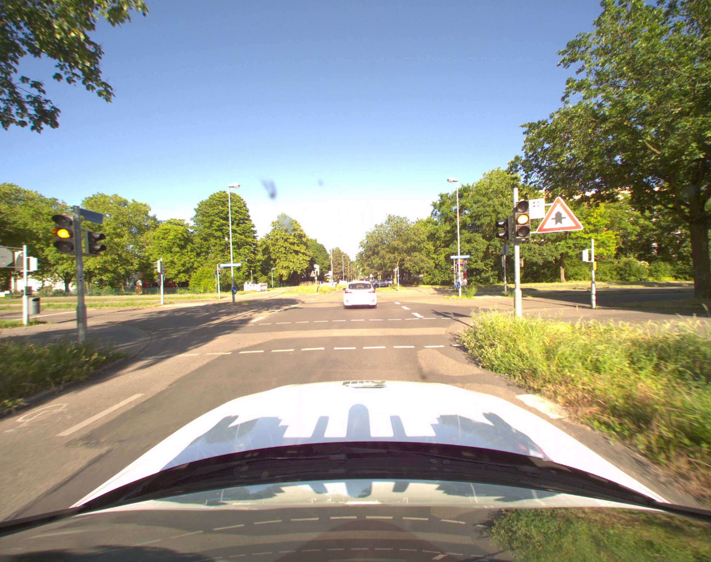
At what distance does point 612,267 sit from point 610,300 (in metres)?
37.7

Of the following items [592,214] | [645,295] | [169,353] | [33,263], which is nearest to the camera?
[169,353]

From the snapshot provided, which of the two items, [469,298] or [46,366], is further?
[469,298]

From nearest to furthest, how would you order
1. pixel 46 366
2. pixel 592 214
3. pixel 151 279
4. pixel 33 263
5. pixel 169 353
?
pixel 46 366, pixel 169 353, pixel 33 263, pixel 592 214, pixel 151 279

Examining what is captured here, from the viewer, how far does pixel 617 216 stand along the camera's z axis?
144 ft

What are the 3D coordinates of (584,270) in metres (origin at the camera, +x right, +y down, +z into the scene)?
(36.96, -1.48, 43.98)

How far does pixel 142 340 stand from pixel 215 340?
2.49 meters

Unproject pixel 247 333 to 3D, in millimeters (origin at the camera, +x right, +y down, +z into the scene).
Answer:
(-3540, 1670, 8347)

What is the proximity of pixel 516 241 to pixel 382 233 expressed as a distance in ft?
111

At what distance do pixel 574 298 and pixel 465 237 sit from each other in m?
23.7

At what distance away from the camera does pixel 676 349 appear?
3513 millimetres

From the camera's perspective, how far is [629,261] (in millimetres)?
41822

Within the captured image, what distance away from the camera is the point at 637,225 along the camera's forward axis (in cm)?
4698

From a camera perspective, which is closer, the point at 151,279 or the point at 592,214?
the point at 592,214

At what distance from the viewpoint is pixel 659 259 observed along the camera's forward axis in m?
46.1

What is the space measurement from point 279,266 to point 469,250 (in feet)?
136

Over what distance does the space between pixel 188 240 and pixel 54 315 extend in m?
32.0

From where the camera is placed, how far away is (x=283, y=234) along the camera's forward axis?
2511 inches

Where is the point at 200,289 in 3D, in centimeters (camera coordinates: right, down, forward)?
(-1964, 125, 3257)

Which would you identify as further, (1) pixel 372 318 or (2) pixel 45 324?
(2) pixel 45 324

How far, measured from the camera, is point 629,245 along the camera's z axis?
54263 mm

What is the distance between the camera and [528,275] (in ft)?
152

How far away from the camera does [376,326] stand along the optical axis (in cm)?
870
